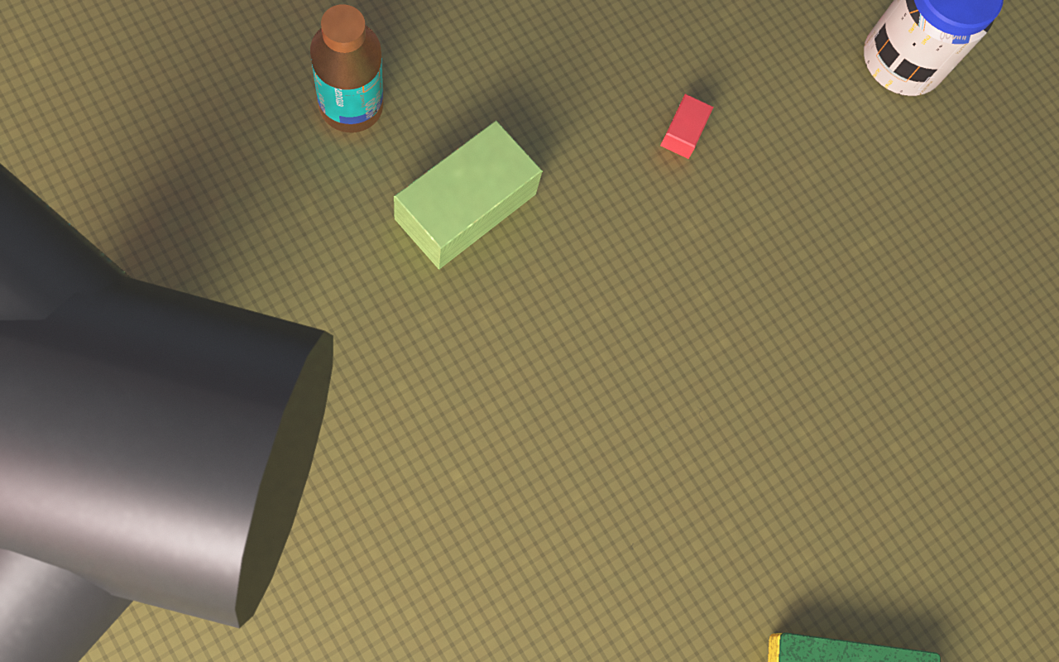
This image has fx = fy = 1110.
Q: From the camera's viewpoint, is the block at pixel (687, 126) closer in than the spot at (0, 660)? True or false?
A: False.
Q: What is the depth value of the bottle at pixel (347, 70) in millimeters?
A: 783mm.
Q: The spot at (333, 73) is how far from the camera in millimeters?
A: 785mm.
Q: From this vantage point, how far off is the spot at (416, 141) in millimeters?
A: 870mm.
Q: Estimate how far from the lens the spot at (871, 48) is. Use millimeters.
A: 914mm.
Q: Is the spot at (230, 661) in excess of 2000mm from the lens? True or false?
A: False.
